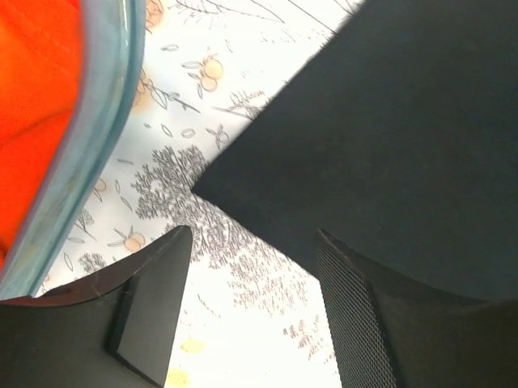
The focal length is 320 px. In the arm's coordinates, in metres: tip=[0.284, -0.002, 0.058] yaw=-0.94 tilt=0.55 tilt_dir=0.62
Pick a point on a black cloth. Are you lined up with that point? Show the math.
Black cloth: pixel (385, 147)
Going straight down, the gripper lands at: (250, 202)
Error right in the picture ≈ 0.078 m
Error up in the picture ≈ 0.035 m
Picture right, in the arm's axes = (cos(yaw), sin(yaw)) = (cos(-0.94), sin(-0.94)) = (0.590, -0.808)
Picture up, in the arm's axes = (-sin(yaw), cos(yaw)) = (0.808, 0.590)
Move = error right · picture right + error up · picture up = 0.078 · (0.590, -0.808) + 0.035 · (0.808, 0.590) = (0.074, -0.042) m
New position = tip + move = (0.284, -0.002) + (0.074, -0.042) = (0.358, -0.044) m
Length of the move = √(0.074² + (-0.042)²) = 0.085 m
Lined up (within 0.02 m)? 0.085 ≥ 0.02, so no
